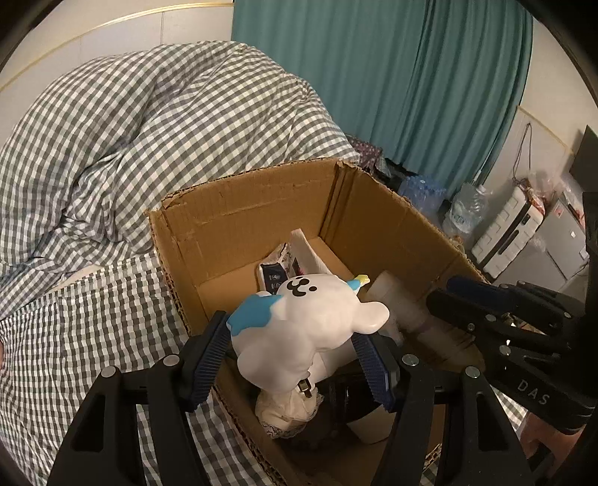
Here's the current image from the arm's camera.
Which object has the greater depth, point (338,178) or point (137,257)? Point (137,257)
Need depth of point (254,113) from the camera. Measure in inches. Roughly 12.1 inches
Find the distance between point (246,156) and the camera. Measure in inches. Roughly 12.7 inches
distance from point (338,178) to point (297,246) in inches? Roughly 4.0 inches
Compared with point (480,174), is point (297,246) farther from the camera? No
